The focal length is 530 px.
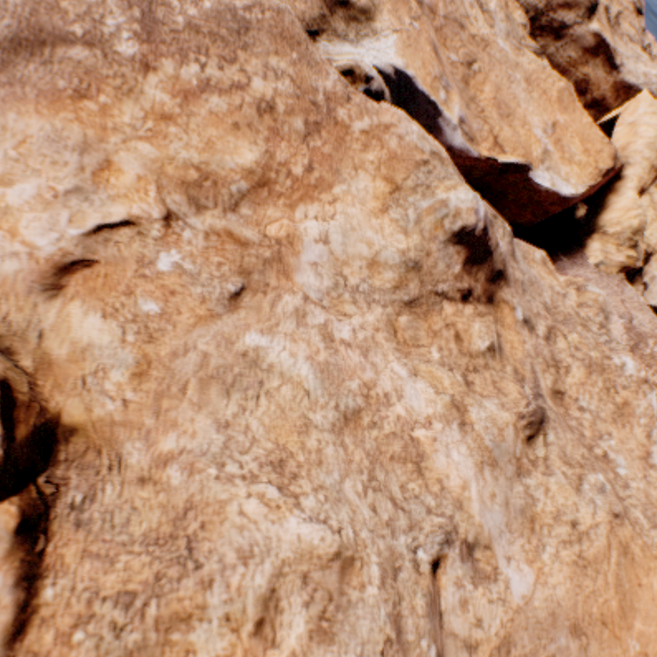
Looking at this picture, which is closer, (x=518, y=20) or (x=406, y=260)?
(x=406, y=260)

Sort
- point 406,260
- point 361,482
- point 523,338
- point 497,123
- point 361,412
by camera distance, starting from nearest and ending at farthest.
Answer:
point 361,482 < point 361,412 < point 406,260 < point 523,338 < point 497,123

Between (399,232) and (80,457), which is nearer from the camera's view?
(80,457)

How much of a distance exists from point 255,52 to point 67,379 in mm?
14468

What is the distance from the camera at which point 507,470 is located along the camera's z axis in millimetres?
19451

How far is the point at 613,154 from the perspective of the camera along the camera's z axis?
1596 inches

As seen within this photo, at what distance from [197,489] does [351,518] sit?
4313mm

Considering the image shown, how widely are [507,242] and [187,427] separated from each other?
64.0 ft

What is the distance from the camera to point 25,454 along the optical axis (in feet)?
40.3

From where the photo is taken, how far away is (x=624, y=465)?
23767 mm

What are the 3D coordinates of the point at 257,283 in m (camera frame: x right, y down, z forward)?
(-2.42, -1.46, 18.48)

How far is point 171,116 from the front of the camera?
61.0 ft

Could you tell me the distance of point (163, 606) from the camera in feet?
35.6

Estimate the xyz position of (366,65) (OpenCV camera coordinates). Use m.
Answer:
(1.68, -11.17, 23.78)

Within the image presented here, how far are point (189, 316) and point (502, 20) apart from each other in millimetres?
38463

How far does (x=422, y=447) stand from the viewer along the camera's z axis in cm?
1779

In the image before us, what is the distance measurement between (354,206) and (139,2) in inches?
391

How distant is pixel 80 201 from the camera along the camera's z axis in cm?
1619

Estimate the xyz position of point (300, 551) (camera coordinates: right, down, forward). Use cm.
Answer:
(-69, 560, 1279)

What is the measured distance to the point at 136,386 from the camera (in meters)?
14.5

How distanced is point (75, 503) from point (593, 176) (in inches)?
1529

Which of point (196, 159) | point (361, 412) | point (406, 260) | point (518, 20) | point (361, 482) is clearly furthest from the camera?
point (518, 20)

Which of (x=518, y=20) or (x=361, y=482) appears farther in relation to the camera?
(x=518, y=20)
